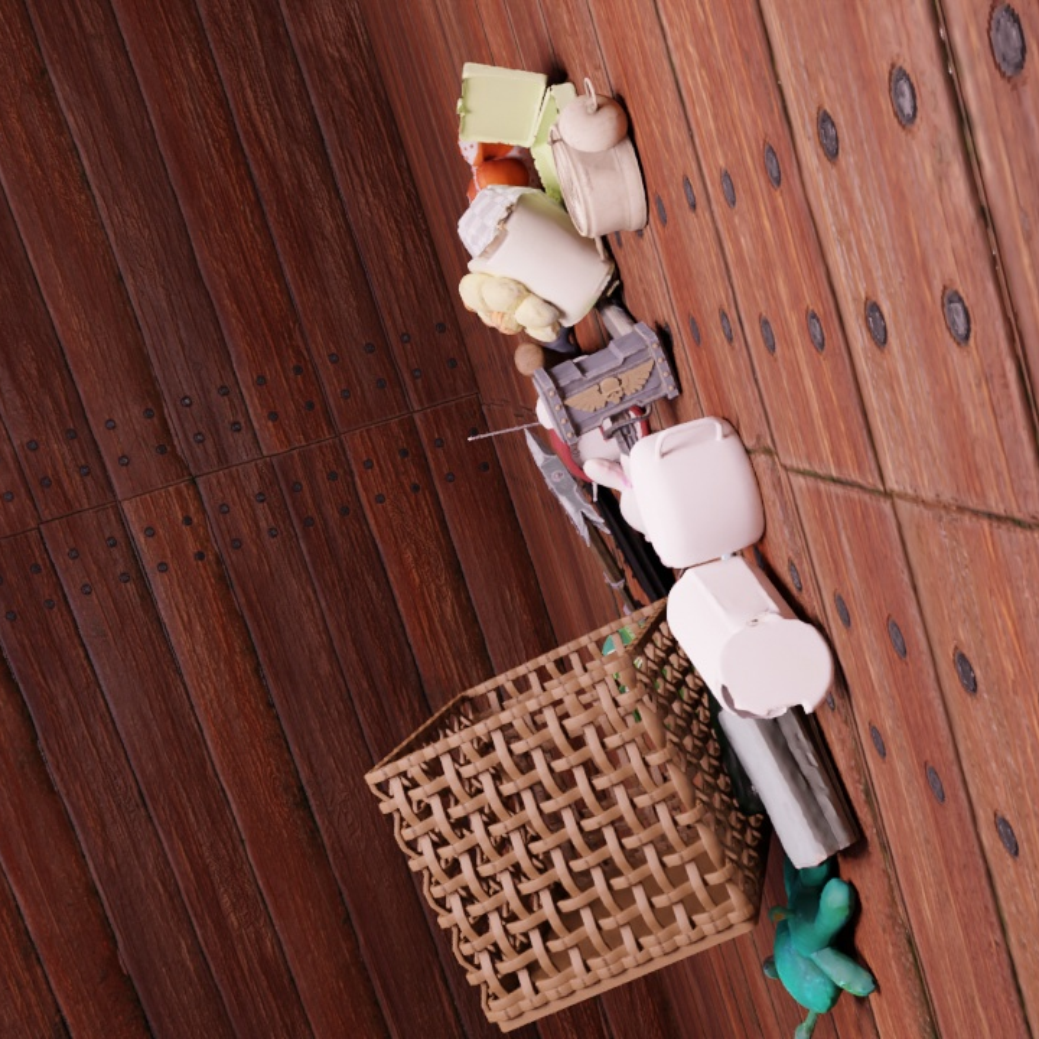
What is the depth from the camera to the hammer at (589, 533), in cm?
134.3
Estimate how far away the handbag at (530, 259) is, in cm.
113.8
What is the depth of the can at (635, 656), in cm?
137.1
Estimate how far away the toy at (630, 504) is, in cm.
116.1
